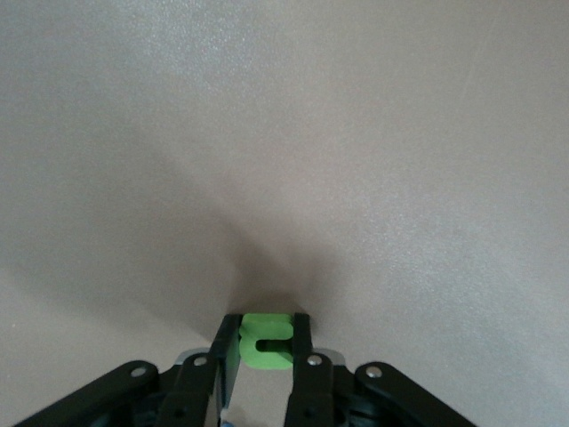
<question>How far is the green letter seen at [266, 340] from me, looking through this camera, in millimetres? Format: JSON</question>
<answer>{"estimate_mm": 153}</answer>
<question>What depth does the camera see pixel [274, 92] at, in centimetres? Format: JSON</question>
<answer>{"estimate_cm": 13.8}</answer>
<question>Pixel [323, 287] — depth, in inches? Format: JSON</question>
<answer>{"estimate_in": 6.0}</answer>
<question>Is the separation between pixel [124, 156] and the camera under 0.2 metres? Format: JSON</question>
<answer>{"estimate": true}</answer>
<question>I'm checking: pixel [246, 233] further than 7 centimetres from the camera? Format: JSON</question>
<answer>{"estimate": true}</answer>
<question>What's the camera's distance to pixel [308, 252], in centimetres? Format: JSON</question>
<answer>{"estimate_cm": 15.0}</answer>
